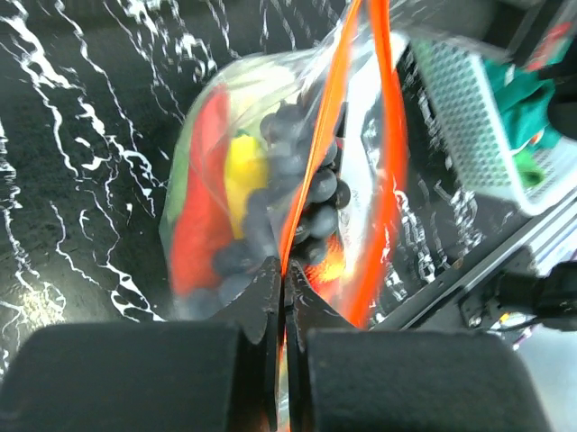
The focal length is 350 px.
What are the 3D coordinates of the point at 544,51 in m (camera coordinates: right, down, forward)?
(0.113, -0.075, 0.154)

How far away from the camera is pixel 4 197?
28.0 centimetres

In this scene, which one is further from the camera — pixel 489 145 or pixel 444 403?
pixel 489 145

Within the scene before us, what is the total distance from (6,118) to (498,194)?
544 millimetres

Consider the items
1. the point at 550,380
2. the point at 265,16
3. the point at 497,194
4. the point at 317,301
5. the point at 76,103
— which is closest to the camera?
the point at 317,301

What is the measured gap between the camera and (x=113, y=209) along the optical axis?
0.316 meters

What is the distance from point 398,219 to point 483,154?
0.137 m

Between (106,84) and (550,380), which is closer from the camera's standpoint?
(106,84)

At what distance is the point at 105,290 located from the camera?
312mm

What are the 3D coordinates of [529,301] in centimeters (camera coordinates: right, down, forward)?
(34.5, 11.8, 50.0)

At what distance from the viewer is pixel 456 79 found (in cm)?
43.6

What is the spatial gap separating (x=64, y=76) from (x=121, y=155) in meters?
0.079

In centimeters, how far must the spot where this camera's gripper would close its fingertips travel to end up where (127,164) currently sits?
23.8

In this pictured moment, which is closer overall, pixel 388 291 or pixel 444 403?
pixel 444 403

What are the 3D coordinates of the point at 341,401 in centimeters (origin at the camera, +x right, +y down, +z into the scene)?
(0.4, 1.6, 3.0)

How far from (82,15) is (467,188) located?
1.689 feet

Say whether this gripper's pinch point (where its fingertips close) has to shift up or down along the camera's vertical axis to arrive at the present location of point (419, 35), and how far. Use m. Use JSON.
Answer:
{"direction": "up", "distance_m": 0.093}

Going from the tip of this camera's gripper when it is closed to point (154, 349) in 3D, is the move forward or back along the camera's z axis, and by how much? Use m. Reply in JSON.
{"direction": "back", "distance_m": 0.117}

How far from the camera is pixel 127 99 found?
0.323m

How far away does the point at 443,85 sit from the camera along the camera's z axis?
46.3 cm

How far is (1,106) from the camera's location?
281mm

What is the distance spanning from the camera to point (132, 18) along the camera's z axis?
0.327 meters

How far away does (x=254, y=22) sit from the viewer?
38.4 cm

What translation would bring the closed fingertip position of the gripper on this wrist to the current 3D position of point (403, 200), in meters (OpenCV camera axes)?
(0.157, -0.045, 0.329)

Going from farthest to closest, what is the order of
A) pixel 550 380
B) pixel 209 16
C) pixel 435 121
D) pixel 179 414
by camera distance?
pixel 550 380 > pixel 435 121 > pixel 209 16 > pixel 179 414

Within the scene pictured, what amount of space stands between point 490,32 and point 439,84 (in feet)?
1.134

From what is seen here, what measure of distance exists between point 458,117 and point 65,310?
1.630 ft
